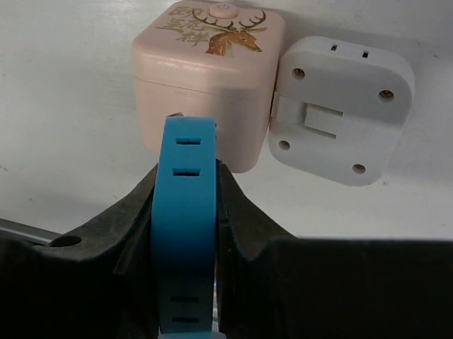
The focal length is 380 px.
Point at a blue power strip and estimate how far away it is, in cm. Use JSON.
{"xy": [183, 217], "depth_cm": 9.1}
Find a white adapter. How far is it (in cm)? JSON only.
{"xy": [343, 96], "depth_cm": 15.8}
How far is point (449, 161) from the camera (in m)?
0.20
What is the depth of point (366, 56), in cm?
15.3
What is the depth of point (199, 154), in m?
0.11
